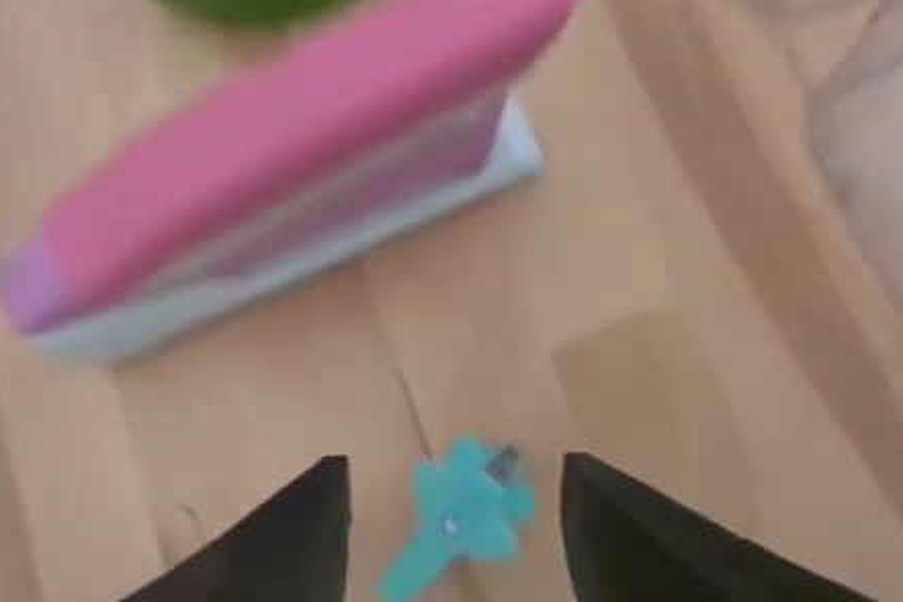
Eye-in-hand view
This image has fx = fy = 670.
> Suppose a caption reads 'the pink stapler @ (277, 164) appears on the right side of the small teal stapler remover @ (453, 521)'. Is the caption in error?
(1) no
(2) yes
2
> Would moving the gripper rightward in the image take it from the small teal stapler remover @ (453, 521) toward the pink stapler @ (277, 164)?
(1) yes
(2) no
2
